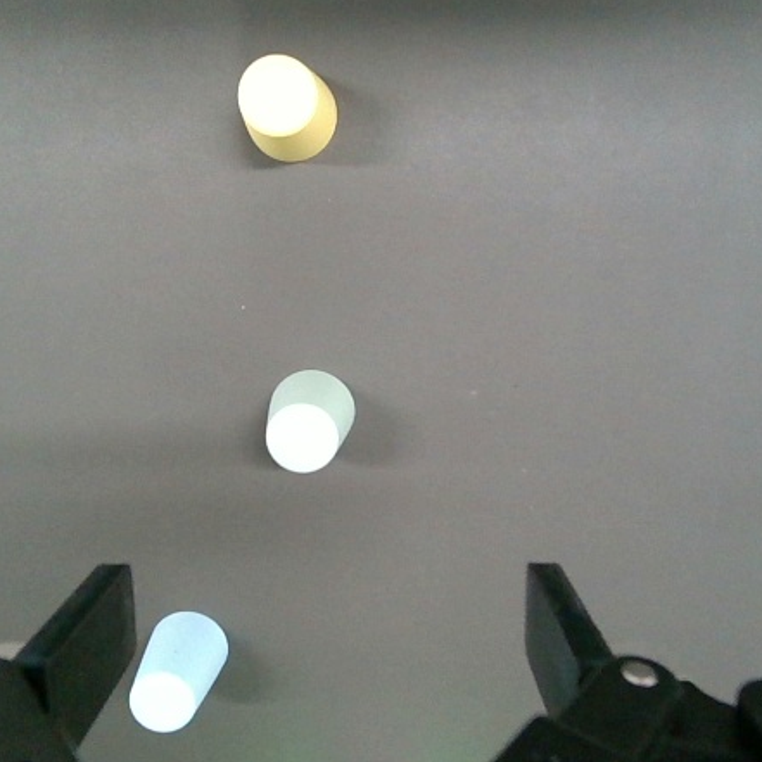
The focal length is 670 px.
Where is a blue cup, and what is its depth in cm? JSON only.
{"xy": [178, 673], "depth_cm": 55.5}
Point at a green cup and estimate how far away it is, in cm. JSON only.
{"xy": [308, 420], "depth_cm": 51.1}
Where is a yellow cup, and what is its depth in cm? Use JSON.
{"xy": [284, 104], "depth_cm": 47.2}
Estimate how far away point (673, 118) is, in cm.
54.9
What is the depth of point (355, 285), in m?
0.578
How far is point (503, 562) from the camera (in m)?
0.621
